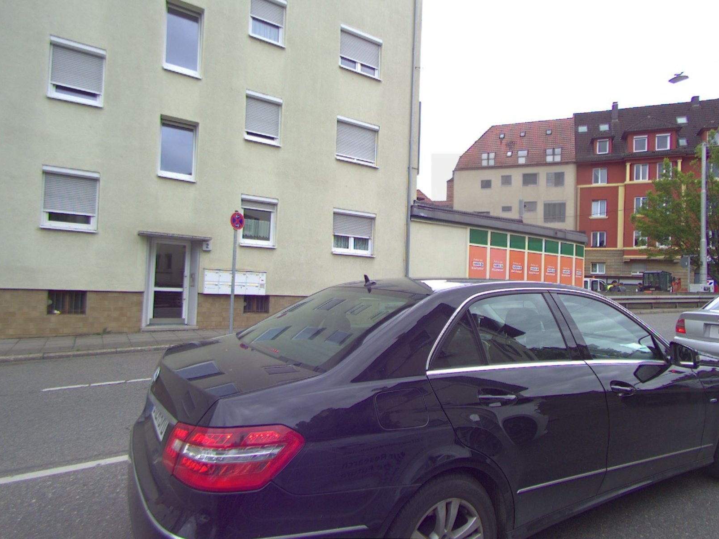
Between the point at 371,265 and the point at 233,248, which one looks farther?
the point at 371,265

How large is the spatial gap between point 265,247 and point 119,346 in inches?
194

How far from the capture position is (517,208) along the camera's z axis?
50090 mm

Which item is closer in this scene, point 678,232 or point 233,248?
point 233,248

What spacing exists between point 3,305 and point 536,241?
18.5m

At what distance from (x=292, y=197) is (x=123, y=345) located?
624 cm

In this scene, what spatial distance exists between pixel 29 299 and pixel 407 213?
11.1 m

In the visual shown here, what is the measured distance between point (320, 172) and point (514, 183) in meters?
41.6

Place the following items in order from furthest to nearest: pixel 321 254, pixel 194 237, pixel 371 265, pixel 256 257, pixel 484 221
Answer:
pixel 484 221
pixel 371 265
pixel 321 254
pixel 256 257
pixel 194 237

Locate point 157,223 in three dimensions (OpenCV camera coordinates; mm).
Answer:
(-5165, -1123, 11478)

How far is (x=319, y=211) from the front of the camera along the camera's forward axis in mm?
13886

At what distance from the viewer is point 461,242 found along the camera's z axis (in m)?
17.2

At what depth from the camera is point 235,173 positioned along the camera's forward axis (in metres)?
12.5

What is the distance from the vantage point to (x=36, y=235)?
10.2 m

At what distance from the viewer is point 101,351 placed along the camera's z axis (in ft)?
28.8

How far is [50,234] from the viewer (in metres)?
10.3

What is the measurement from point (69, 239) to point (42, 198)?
103cm

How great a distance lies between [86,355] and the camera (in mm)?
8373

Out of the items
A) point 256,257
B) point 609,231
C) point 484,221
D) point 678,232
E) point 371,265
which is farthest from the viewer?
point 609,231

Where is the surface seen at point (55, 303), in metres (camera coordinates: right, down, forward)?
(-7.10, 0.76, 10.49)

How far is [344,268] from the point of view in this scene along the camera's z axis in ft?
47.1

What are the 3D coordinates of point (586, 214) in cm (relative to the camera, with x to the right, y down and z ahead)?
(2459, -568, 4742)

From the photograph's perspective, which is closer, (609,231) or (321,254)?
(321,254)
